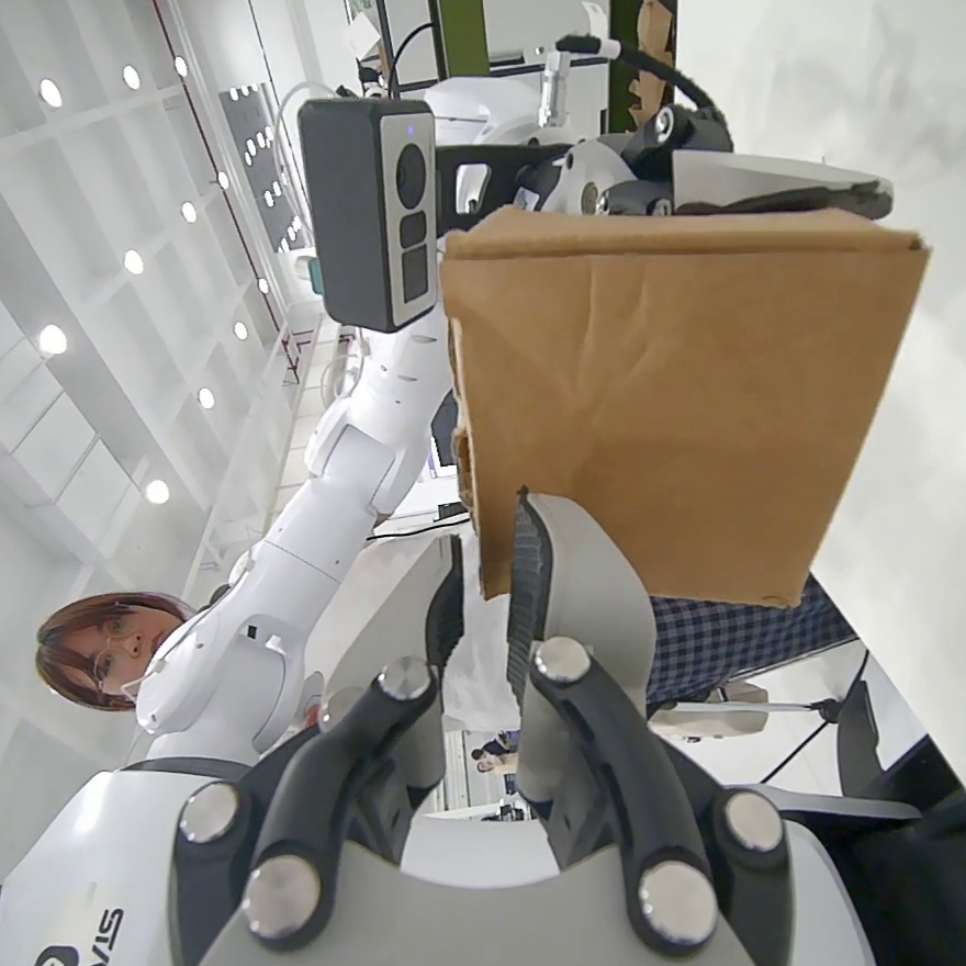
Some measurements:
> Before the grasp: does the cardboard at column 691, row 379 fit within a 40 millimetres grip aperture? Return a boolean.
False
